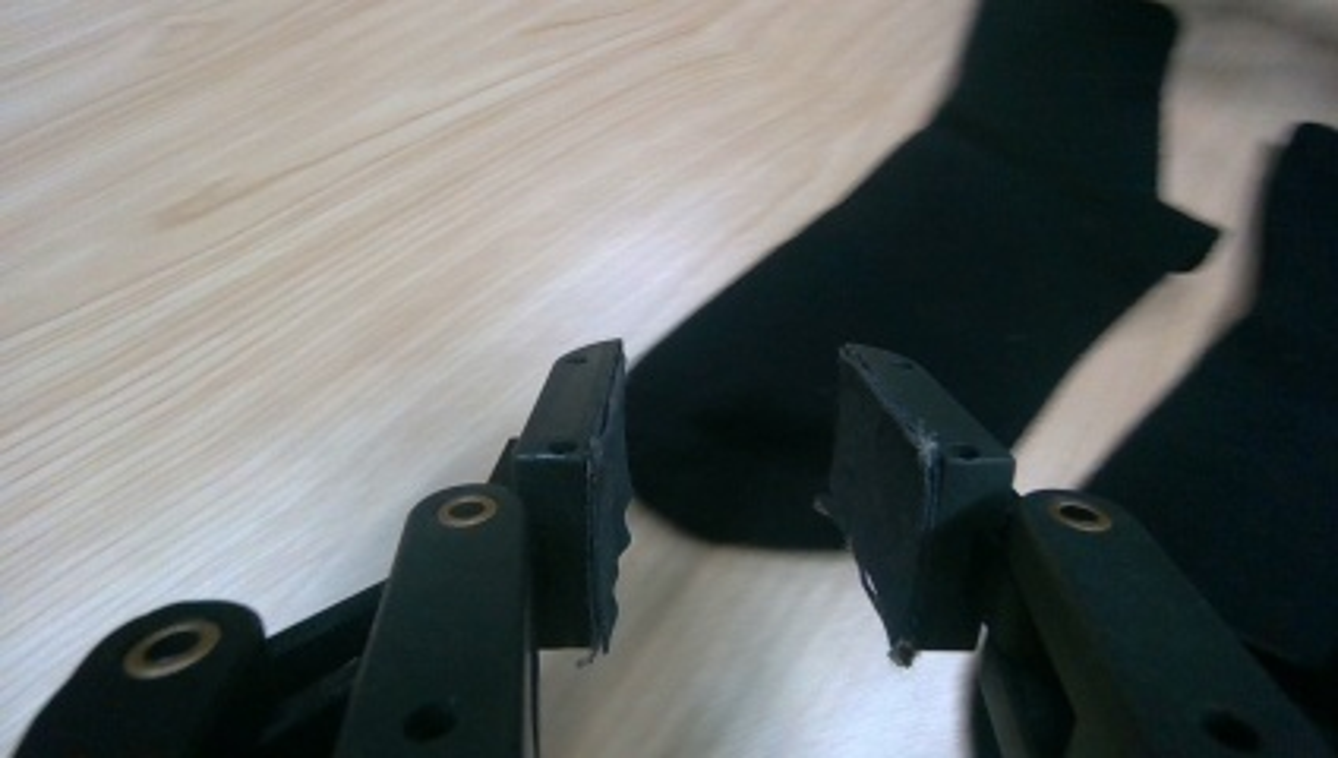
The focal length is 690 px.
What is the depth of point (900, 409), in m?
0.084
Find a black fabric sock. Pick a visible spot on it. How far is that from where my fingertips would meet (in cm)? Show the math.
Where the fingertips would meet: at (727, 425), depth ≈ 11.4 cm
Black fabric sock: at (1005, 235), depth ≈ 20.1 cm
Ahead = object depth - fingertip depth = 20.1 - 11.4 = 8.7 cm
Right of the fingertips ≈ 8.9 cm
Down from the fingertips ≈ -5.0 cm
Distance = √(ahead² + right² + down²) = √(8.7² + 8.9² + (-5.0)²) = 13.4 cm
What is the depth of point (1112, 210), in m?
0.213
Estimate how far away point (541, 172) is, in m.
0.189
